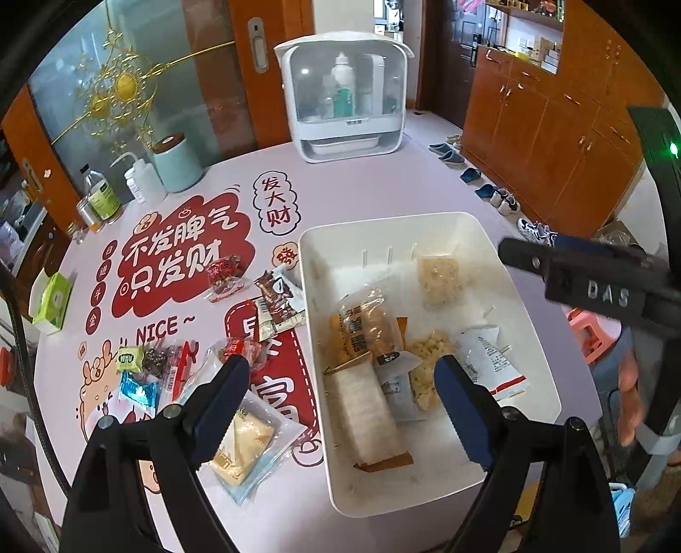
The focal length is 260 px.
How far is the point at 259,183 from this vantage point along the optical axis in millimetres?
528

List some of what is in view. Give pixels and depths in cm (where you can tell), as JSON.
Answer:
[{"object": "long brown packet", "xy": [365, 415], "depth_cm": 24.4}, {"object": "white bin", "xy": [425, 221], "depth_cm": 33.6}, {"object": "flat clear-wrapped pastry", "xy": [244, 446]}, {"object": "bench", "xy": [383, 187], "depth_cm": 49.9}, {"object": "brown sachet", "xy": [279, 304], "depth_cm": 33.4}]

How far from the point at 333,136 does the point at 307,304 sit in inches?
15.83

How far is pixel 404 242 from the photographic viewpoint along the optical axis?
36.1 cm

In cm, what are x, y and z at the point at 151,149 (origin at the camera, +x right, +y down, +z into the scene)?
(-51.0, -37.7, 50.2)

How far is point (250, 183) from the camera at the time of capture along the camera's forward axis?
20.91 inches

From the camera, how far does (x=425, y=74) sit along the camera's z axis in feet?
7.064

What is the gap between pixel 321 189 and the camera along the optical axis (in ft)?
1.641

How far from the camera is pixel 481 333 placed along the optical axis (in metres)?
0.274

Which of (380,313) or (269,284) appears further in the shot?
(269,284)

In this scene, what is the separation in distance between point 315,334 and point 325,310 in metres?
0.075

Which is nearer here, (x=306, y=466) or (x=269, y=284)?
(x=306, y=466)

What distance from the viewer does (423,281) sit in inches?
13.92

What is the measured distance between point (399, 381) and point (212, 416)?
0.239 meters

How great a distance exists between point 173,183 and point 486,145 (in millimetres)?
2088

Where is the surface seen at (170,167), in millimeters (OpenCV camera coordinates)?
(-403, -289, 482)

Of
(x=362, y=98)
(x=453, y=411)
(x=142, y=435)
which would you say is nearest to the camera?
(x=142, y=435)

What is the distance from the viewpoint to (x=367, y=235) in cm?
34.1
